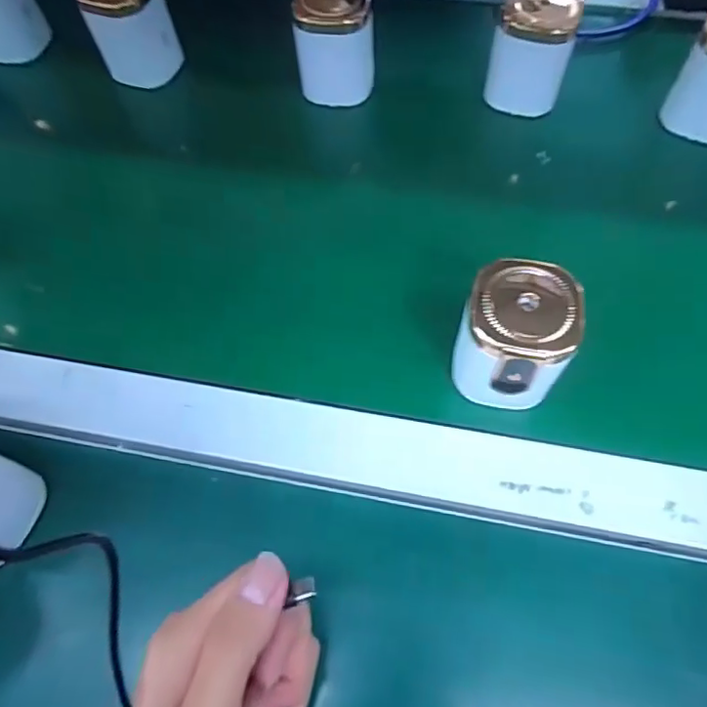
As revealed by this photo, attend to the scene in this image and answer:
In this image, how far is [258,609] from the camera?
0.217 meters

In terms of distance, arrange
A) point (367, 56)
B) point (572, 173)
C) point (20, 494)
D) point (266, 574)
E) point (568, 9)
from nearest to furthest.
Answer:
1. point (266, 574)
2. point (20, 494)
3. point (568, 9)
4. point (367, 56)
5. point (572, 173)

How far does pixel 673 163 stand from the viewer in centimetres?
45.8

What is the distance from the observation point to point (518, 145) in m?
0.493

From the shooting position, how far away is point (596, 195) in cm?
49.0

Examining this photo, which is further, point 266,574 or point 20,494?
point 20,494

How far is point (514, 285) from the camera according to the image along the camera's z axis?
0.276m

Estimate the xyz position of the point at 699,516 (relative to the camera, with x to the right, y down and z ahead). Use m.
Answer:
(0.175, 0.081, 0.290)

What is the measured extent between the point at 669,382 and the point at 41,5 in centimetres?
64.1

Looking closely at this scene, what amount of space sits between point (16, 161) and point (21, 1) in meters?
0.134

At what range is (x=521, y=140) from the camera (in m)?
0.491

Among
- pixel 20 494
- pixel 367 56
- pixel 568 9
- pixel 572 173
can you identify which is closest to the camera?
pixel 20 494

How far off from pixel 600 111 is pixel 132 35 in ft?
1.288

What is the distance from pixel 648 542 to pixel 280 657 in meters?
0.188

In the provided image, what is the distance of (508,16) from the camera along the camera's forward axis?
376 millimetres

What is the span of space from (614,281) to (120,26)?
18.22 inches

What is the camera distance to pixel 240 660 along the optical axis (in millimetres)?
209

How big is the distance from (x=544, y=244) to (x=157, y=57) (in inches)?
14.62

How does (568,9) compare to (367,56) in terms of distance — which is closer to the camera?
(568,9)

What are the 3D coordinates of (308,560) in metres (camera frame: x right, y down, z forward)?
(-0.032, 0.146, 0.415)

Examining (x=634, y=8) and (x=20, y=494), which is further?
(x=634, y=8)

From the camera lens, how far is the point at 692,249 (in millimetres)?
461

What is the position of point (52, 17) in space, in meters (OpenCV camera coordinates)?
(-0.272, -0.305, 0.493)
